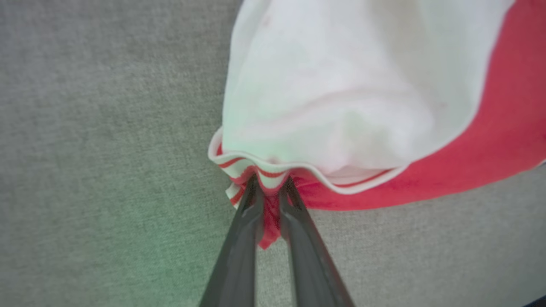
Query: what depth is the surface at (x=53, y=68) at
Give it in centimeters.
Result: I'd estimate 9.6 cm.
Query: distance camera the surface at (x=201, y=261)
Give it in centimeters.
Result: Maybe 11.7 cm.
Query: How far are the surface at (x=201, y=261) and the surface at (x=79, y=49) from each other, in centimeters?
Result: Straight line: 12.6 cm.
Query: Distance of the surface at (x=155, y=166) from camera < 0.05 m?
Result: no
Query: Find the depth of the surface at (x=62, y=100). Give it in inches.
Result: That's 3.9 in.
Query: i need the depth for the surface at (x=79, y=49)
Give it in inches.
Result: About 3.8 in from the camera.
